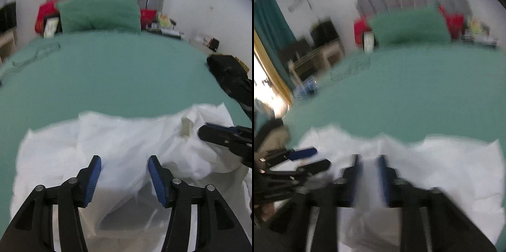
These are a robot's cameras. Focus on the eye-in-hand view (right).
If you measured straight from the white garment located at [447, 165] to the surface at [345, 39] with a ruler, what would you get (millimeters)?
Around 2068 mm, point to point.
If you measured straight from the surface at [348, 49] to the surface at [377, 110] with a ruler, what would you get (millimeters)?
Around 1858 mm, point to point.
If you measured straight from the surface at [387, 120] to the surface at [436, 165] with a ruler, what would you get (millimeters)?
Around 156 mm, point to point.
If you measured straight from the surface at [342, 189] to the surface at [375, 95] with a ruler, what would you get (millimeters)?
Around 327 mm, point to point.
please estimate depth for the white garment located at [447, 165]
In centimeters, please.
Around 14.8 cm.
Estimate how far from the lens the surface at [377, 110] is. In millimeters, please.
The camera is 313 mm from the surface at [377, 110].
